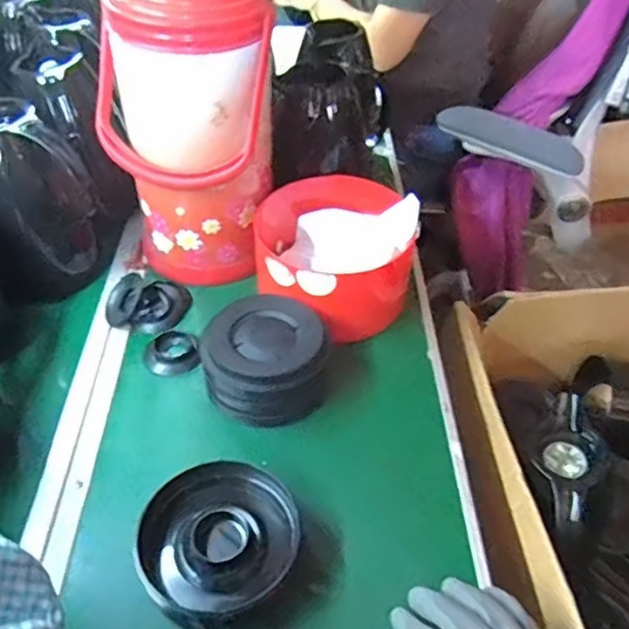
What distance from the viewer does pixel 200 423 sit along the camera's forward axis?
60.5 cm

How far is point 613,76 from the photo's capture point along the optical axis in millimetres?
1062

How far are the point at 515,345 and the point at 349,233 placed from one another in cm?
30.5

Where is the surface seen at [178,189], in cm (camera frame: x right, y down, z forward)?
(-14.0, -12.8, 64.7)

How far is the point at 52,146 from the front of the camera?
2.020ft

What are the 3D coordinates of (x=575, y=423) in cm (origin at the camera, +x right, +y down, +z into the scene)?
(26.9, 11.3, 64.6)

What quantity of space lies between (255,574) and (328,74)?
0.525 m

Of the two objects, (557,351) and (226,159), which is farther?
(557,351)

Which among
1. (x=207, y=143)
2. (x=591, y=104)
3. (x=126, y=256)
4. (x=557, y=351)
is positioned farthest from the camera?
(x=591, y=104)

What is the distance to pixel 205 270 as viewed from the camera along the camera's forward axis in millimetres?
729

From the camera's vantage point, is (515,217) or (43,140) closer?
(43,140)

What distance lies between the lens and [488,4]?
1.113m

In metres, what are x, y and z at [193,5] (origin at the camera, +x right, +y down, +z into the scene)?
(-0.109, -0.277, 0.564)

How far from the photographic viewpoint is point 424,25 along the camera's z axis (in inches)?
43.47

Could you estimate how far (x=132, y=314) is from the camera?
27.13 inches

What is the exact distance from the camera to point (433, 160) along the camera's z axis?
1.299 m

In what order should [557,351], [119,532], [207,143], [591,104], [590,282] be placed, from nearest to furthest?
[119,532] < [207,143] < [557,351] < [591,104] < [590,282]

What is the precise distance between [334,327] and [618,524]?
0.488 meters

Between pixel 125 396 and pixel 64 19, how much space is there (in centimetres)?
54.5

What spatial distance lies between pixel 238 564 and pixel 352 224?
0.405 meters

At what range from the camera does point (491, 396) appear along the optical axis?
67.0 centimetres

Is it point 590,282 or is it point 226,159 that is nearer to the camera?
point 226,159

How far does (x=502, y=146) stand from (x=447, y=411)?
2.124 ft
